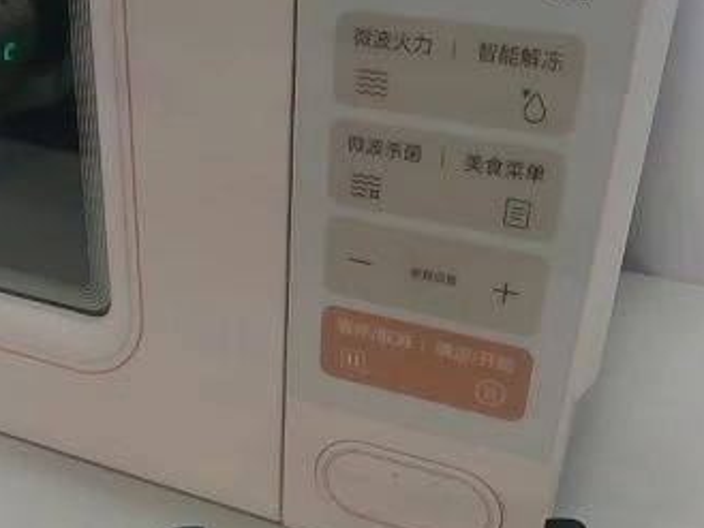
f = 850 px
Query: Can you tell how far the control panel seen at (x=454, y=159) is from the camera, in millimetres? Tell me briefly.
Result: From the viewpoint of this photo, the control panel seen at (x=454, y=159) is 203 millimetres away.
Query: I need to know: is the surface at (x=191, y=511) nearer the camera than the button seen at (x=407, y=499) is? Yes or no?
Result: No
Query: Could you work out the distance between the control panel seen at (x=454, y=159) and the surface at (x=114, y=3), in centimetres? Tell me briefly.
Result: The distance from the control panel seen at (x=454, y=159) to the surface at (x=114, y=3) is 9.9 centimetres.
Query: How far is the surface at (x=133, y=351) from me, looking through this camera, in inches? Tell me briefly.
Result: From the lens, the surface at (x=133, y=351) is about 10.5 inches away.
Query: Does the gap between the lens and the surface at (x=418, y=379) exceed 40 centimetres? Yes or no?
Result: No
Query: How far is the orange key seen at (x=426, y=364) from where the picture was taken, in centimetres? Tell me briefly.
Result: The orange key seen at (x=426, y=364) sits 22.8 centimetres from the camera.
